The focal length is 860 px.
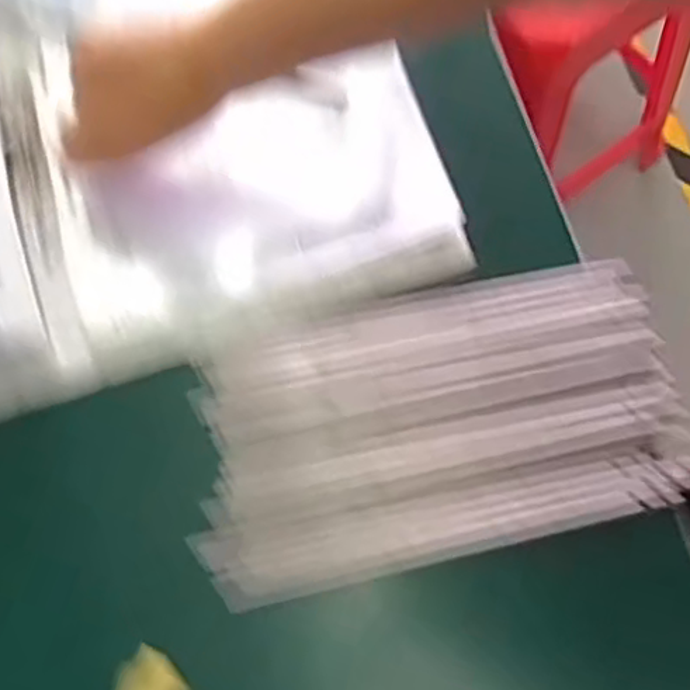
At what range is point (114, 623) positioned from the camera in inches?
21.60

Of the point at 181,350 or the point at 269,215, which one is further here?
the point at 269,215

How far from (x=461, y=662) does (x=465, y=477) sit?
26.89 inches

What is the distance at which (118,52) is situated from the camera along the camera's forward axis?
1.451 feet

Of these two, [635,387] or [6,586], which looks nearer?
[635,387]

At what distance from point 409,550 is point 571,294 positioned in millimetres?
175

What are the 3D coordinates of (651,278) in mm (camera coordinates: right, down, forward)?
(446, -96, 1249)

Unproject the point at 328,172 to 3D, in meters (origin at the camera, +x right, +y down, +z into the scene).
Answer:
(-0.011, -0.116, 0.574)

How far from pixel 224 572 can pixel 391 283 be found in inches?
7.58

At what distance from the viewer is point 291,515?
47.8cm

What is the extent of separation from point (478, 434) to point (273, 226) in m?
0.201

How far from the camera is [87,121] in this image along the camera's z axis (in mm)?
469

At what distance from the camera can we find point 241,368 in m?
0.505

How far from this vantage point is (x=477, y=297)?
0.507 metres

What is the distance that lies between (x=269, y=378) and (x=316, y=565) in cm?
10.9

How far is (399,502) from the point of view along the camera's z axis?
477 mm

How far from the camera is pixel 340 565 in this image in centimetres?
47.0

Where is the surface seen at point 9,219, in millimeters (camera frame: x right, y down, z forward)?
(-202, -75, 516)

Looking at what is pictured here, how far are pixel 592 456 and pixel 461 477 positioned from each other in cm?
7.3

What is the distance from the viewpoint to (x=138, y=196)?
1.818 feet
